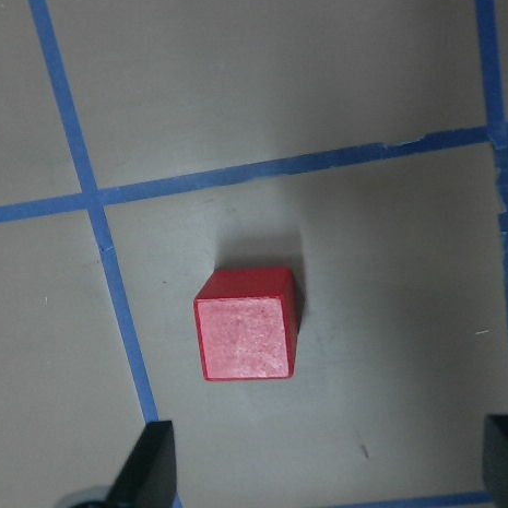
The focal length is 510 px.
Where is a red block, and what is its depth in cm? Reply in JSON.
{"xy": [245, 306], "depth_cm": 26.2}
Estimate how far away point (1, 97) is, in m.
0.291
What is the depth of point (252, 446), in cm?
34.1
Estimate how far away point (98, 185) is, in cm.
30.1
